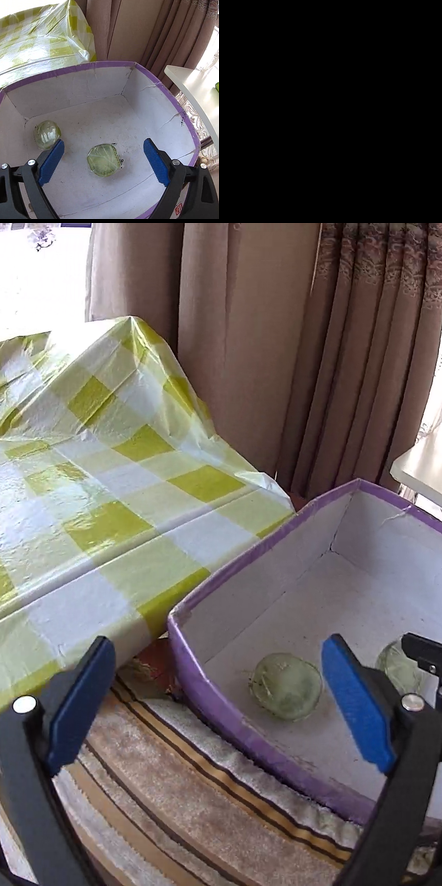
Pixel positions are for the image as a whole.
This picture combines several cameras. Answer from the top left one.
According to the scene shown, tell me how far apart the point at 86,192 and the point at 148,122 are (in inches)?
8.64

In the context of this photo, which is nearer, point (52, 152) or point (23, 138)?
point (52, 152)

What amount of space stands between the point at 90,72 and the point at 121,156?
192 millimetres

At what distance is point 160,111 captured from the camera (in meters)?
0.229

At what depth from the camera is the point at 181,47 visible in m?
0.421

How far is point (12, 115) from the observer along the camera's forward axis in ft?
0.505

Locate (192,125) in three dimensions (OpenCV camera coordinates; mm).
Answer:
(161, 30, 160)

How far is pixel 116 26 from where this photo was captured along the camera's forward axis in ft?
1.503

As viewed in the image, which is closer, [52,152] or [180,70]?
[52,152]

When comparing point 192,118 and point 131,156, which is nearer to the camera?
point 131,156

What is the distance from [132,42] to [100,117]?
58.3 cm

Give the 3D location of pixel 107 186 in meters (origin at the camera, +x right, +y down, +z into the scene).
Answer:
(-0.002, 0.153, 0.175)

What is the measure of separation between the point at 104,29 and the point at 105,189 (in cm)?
53.1

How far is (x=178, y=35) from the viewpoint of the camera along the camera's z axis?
1.345 feet

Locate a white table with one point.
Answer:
[200, 93]

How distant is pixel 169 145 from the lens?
0.698 ft

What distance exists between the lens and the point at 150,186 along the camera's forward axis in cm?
18.5

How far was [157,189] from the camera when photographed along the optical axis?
0.182m
